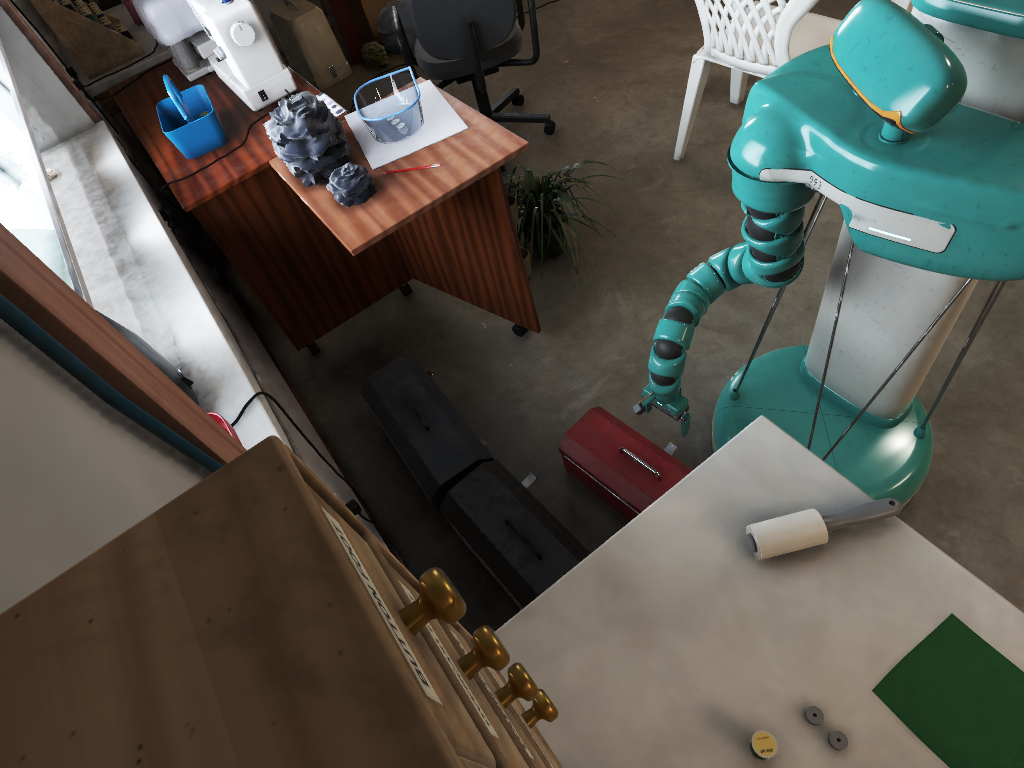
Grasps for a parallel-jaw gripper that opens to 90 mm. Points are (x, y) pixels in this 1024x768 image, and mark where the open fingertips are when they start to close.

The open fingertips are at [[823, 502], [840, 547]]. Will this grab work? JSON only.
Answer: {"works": true}

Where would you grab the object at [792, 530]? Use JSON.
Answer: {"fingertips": [[797, 505], [825, 556]]}

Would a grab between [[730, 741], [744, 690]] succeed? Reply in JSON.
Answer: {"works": false, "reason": "misses"}

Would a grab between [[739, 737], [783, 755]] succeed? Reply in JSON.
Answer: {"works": true}

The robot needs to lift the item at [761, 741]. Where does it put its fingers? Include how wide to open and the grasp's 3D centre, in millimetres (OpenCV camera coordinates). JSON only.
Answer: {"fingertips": [[745, 729], [777, 764]], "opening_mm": 50, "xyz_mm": [316, 459, 780]}

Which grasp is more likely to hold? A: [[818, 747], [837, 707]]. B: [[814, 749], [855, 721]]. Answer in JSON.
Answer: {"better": "B", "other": "slips"}

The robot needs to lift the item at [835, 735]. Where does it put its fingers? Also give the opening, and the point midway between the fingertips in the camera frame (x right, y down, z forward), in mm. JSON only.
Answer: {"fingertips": [[813, 734], [863, 747]], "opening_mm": 57, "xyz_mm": [412, 451, 778]}

